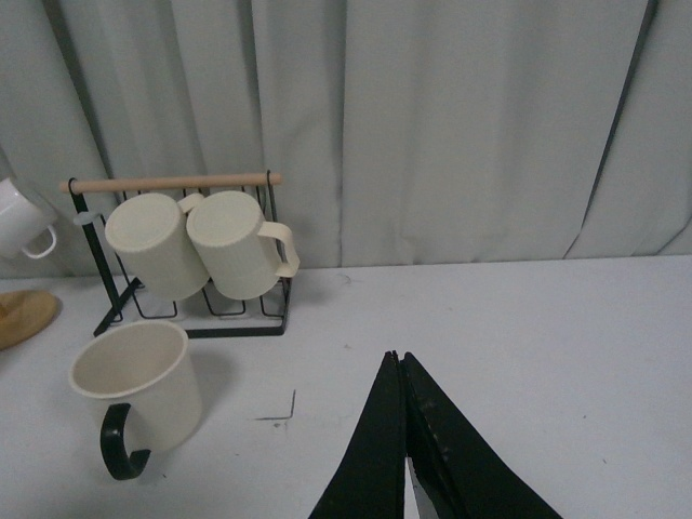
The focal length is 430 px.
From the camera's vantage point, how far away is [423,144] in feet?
1.687

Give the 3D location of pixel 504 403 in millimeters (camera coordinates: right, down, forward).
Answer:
(153, 134, 414)

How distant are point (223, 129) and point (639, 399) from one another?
52.1 centimetres

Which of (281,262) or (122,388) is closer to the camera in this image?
(122,388)

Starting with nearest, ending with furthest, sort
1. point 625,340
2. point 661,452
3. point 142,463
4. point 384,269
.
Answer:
1. point 142,463
2. point 661,452
3. point 625,340
4. point 384,269

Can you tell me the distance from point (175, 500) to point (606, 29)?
0.599m

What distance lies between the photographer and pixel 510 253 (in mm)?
624

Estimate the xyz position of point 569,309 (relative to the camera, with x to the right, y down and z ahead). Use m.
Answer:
(0.279, 0.056, 0.535)

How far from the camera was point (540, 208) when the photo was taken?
1.872 ft

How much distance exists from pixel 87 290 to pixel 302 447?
0.417m

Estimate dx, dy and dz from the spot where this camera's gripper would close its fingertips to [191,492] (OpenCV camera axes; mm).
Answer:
(-133, 162, 245)

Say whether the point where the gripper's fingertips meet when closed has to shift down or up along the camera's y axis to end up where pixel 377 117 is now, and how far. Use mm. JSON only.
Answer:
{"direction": "up", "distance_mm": 190}

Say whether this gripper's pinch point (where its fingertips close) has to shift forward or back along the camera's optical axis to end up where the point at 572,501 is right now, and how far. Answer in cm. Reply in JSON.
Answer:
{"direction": "forward", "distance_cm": 23.2}

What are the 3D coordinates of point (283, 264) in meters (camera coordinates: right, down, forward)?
(-0.069, 0.000, 0.477)

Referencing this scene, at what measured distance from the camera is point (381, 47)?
0.447m

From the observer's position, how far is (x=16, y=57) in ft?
1.477

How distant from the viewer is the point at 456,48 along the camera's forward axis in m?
0.456

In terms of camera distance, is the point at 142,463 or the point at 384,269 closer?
the point at 142,463

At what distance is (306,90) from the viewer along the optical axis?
47.3cm

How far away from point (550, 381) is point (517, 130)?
0.287m

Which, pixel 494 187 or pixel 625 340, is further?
pixel 494 187

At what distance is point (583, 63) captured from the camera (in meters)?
0.461

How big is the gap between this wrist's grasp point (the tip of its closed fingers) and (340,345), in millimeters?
398

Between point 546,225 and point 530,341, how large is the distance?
0.184 m

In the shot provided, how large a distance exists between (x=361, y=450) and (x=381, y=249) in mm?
546

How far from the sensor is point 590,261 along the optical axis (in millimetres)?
630

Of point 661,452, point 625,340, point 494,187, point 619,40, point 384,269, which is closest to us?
point 661,452
